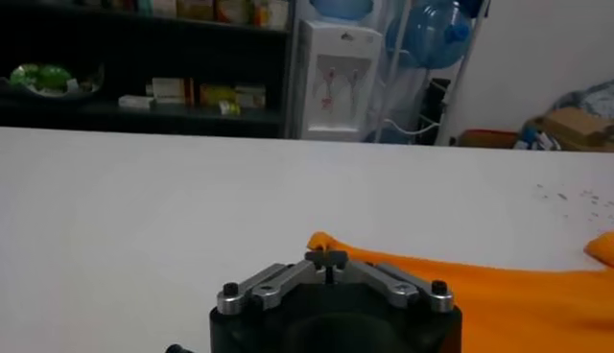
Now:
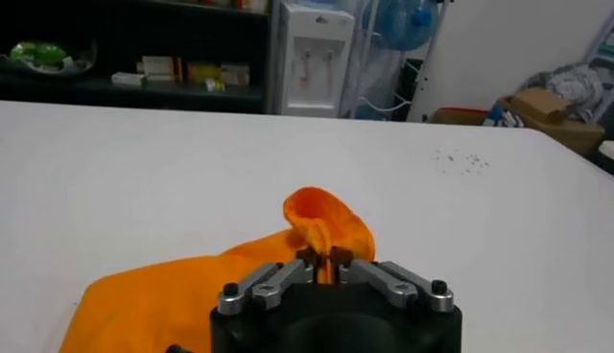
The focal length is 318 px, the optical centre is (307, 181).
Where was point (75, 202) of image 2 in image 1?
[42, 287]
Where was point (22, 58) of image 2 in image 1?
[23, 80]
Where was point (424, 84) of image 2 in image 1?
[453, 105]
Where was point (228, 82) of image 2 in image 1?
[243, 104]
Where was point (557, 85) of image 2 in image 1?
[593, 105]
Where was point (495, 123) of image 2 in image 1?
[529, 145]
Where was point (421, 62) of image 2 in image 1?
[449, 82]
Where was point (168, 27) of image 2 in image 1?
[180, 47]
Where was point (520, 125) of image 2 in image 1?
[557, 147]
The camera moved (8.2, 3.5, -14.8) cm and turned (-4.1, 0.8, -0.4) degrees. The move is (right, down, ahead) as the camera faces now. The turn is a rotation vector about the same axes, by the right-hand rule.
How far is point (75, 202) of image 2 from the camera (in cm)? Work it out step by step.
Same point in image 1: (42, 287)
Lens distortion: small
Corrected for the turn = (42, 287) rotated by (4.1, -0.8, 0.4) degrees = (39, 262)
Shift in y = 262 - 202 = 60 px
Pixels from centre = 262 - 181 = 81 px
Depth = (focal length * move down - pixels from centre * move ahead) / shift = (318 * 3.5 - 81 * (-14.8)) / 60 = (1113 - (-1198.8)) / 60 = 2311.8 / 60 = 38.5 cm
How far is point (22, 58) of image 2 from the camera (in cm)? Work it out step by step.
Same point in image 1: (23, 80)
Lens distortion: small
Corrected for the turn = (23, 80) rotated by (4.1, -0.8, 0.4) degrees = (8, 51)
Shift in x = 8 - 22 = -14 px
Pixels from centre = 8 - 307 = -299 px
Depth = (focal length * move right - pixels from centre * move ahead) / shift = (318 * 8.2 - (-299) * (-14.8)) / (-14) = (2607.6 - 4425.2) / (-14) = -1817.6 / (-14) = 129.8 cm
